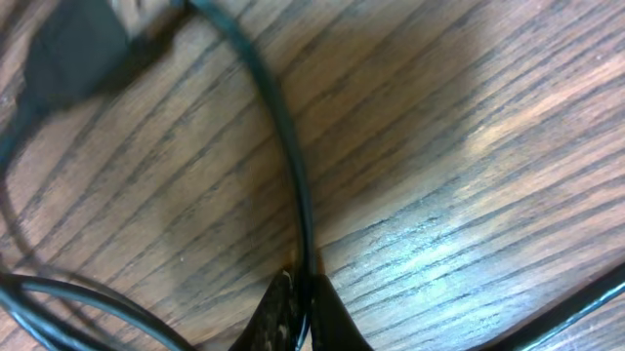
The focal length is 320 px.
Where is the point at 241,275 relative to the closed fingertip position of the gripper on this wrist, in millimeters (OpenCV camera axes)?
(-21, -4, 3)

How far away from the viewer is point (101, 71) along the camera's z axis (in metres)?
0.078

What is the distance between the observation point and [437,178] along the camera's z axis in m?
0.084

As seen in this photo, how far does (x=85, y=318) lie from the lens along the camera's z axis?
10.7 centimetres

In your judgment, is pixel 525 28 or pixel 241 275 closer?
pixel 525 28

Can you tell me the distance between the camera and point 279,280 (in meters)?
0.084

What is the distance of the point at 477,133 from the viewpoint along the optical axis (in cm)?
7.9

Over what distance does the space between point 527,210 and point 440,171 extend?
0.090ft

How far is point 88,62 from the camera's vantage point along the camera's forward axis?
7.7cm

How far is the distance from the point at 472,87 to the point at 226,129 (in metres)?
0.061

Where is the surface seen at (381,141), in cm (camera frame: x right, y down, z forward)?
(1.8, -0.8, 8.1)

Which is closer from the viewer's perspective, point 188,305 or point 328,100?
point 328,100

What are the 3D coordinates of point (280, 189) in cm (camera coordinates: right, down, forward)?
(-0.8, 0.4, 8.7)

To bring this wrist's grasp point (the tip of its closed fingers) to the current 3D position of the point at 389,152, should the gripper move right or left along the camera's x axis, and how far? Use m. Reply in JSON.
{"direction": "right", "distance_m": 0.021}

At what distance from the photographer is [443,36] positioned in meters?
0.072

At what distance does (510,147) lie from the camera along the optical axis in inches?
3.15

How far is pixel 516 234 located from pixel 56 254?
0.138 meters

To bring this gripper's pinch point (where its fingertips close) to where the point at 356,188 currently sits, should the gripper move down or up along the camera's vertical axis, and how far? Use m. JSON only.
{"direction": "up", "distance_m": 0.031}

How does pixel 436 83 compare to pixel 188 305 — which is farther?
pixel 188 305

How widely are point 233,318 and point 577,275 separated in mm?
106

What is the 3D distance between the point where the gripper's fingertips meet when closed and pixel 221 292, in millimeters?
29

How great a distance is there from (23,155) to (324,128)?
83mm

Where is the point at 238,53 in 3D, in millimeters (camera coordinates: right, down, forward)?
(-17, -29, 75)

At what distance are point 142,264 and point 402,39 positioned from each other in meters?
0.098

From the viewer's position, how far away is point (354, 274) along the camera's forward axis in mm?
96
